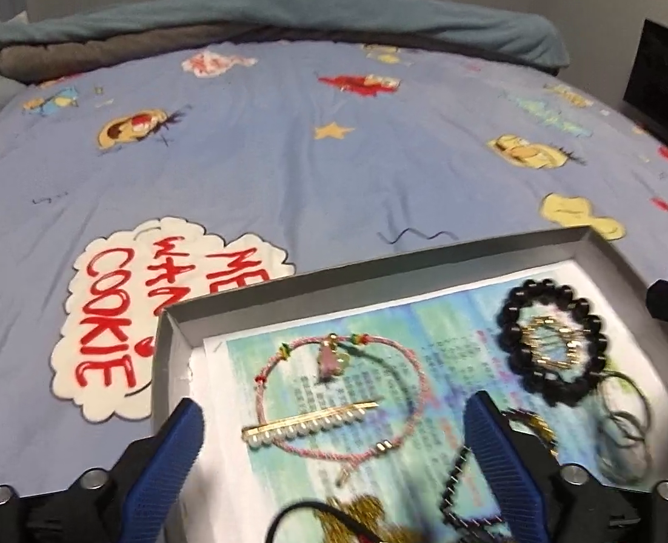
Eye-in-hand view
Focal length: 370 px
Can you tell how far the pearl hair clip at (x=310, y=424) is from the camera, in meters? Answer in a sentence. The z-distance from the camera to the pearl hair clip at (x=310, y=424) is 0.160 m.
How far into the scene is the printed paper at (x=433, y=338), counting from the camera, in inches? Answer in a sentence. The range from the camera to the printed paper at (x=433, y=338) is 7.8 in.
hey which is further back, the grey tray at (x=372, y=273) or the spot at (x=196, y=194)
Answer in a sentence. Given the grey tray at (x=372, y=273) and the spot at (x=196, y=194), the farther one from the lens is the spot at (x=196, y=194).
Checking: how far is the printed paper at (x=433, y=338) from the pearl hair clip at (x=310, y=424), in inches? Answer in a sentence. The vector from the printed paper at (x=433, y=338) to the pearl hair clip at (x=310, y=424) has a length of 3.3 in.
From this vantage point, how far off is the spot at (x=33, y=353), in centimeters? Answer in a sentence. The depth of the spot at (x=33, y=353) is 16.7 cm.
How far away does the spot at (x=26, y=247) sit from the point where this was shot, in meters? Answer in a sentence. The estimated depth of the spot at (x=26, y=247) from the camera is 0.232 m.
